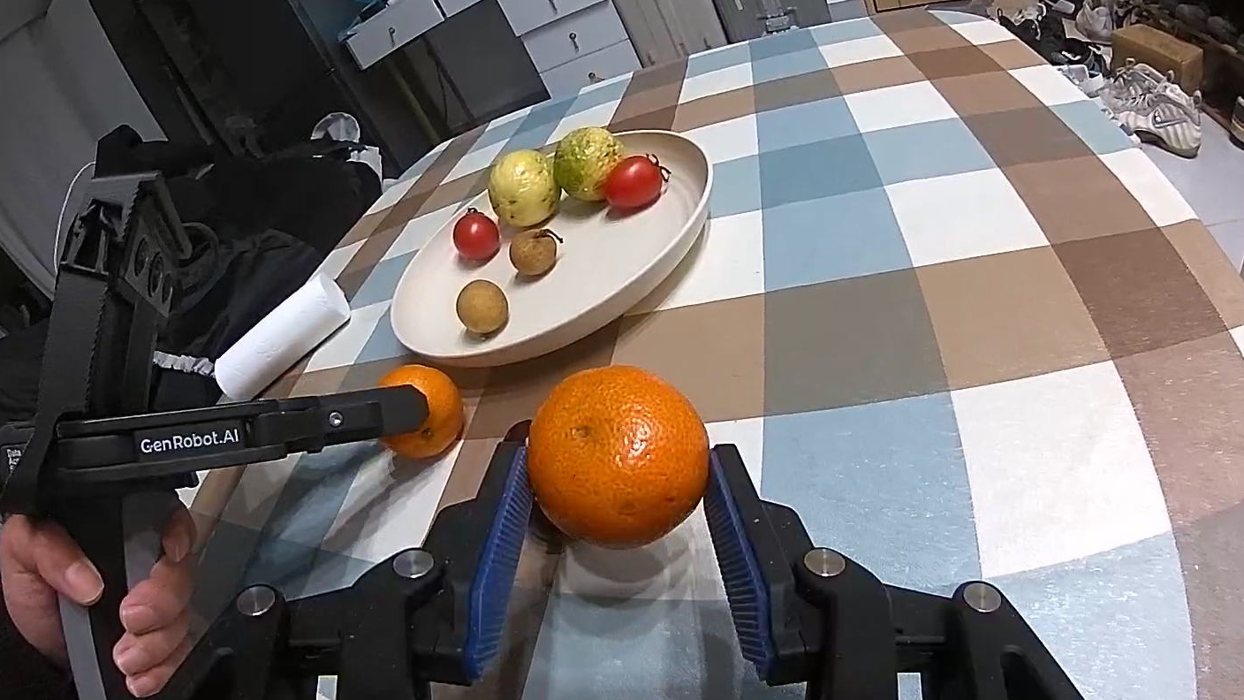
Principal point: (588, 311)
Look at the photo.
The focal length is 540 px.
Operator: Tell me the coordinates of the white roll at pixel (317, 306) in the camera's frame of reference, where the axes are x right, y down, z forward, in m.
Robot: (-0.220, -0.018, 0.356)
